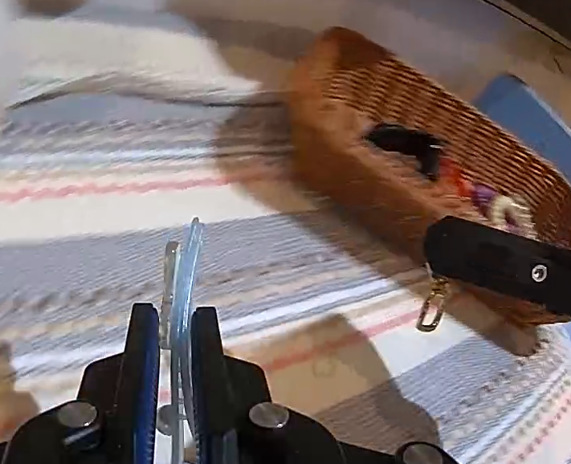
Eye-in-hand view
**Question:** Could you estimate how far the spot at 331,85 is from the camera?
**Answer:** 42.9cm

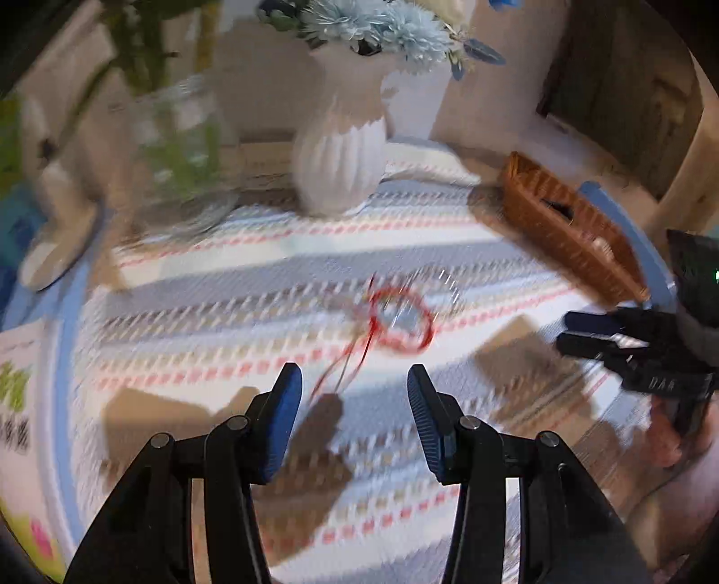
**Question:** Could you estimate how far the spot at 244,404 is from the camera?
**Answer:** 16.2cm

